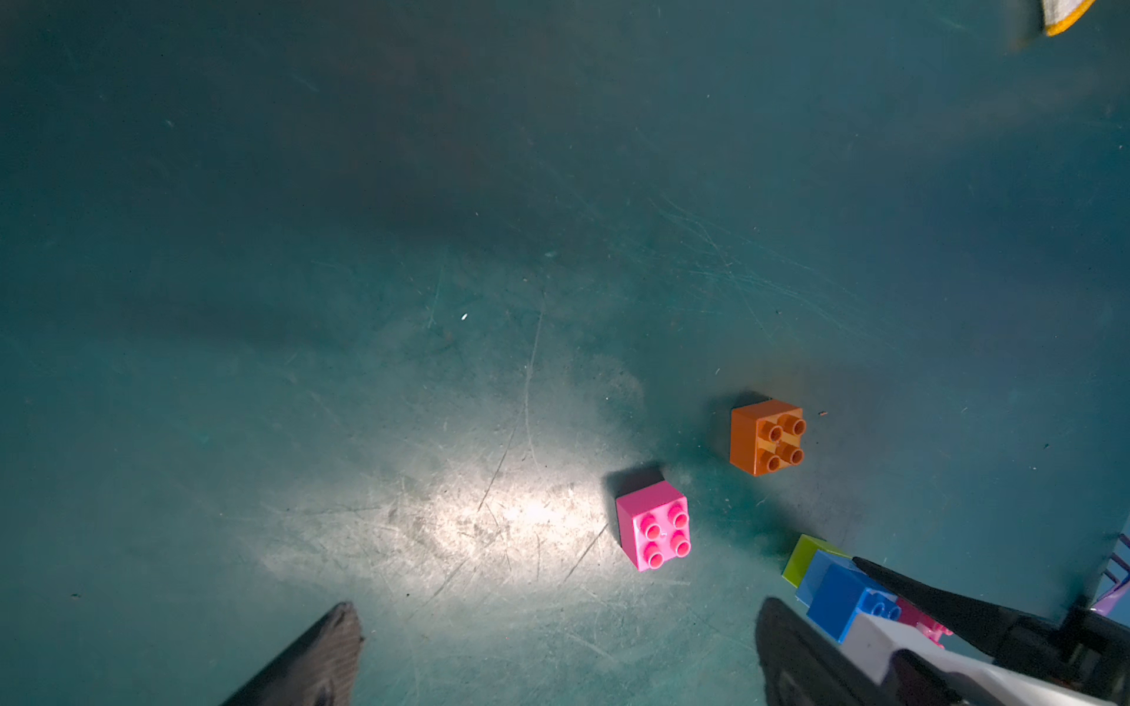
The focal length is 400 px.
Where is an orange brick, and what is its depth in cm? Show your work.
Position in the image: (767, 425)
Edges: (730, 437), (800, 439)
Size in the image = √((800 - 730)² + (439 - 437)²) = 70 px
Actual size ≈ 3.7 cm
Depth = focal length · actual size / size in the image = 400 · 3.7 / 70 = 21.1 cm
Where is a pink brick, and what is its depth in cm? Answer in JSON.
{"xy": [653, 516], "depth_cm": 19.5}
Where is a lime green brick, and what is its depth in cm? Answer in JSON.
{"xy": [806, 545], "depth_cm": 25.7}
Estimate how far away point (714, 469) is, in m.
0.228
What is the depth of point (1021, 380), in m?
0.310
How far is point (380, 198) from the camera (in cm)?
14.4
